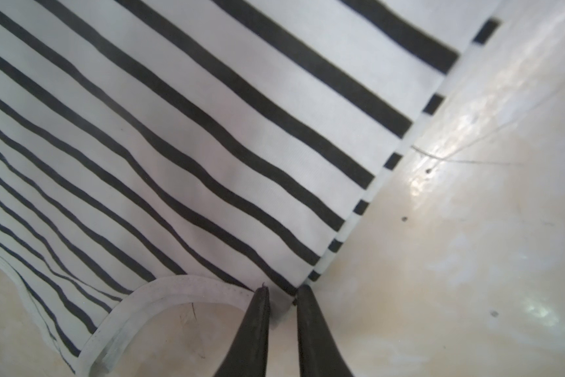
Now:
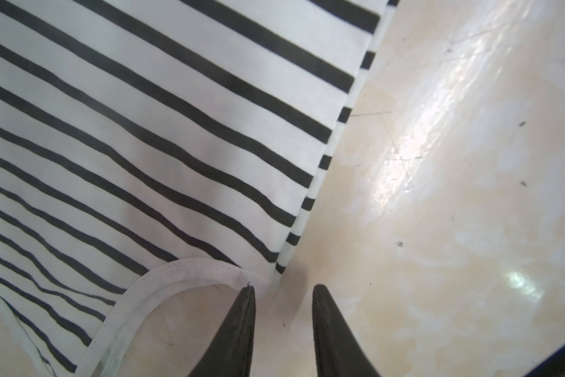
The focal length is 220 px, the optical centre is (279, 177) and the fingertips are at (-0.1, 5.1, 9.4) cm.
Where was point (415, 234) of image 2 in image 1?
[517, 306]
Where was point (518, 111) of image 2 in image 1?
out of view
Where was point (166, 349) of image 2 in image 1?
[197, 360]
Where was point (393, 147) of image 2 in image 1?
[515, 207]
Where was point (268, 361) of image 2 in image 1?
out of view
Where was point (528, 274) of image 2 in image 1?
out of view
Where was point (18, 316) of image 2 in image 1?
[30, 291]
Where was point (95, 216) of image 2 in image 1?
[115, 217]
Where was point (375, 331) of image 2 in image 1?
out of view
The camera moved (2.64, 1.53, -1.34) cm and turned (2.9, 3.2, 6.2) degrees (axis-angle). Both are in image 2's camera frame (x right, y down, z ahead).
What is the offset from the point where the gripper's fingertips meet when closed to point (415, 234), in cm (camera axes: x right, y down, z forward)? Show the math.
In image 1: (517, 306)
Lens distortion: small
Without the rotation = (517, 306) rotated by (-2.9, -3.2, -6.2) degrees = (510, 288)
Parallax in x = 510 - 415 = 95 px
Pixels from centre = 510 - 279 = 231 px
Depth = (focal length * move right - pixels from centre * move ahead) / parallax = (220 * 2.64 - 231 * (-1.34)) / 95 = (580.8 - (-309.54)) / 95 = 890.34 / 95 = 9.4 cm
Right of the camera = (x - centre x) * depth / focal length = (415 - 279) * 9.4 / 220 = 5.8 cm
Down from the camera = (y - centre y) * depth / focal length = (234 - 177) * 9.4 / 220 = 2.4 cm
Offset = (right, down, depth) - fingertips = (5.8, 2.4, 9.4) - (-0.1, 5.1, 9.4) = (5.9, -2.7, 0.0) cm
Between the fingers? no
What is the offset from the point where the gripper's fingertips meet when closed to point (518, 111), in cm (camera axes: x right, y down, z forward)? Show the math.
In image 1: out of view, so can't triangulate
Estimated depth ~ 7.7 cm
Right of the camera ~ 8.4 cm
Down from the camera ~ -2.1 cm
Offset = (right, down, depth) - fingertips = (8.4, -2.1, 7.7) - (-0.1, 5.1, 9.4) = (8.5, -7.2, -1.7) cm
Between the fingers? no
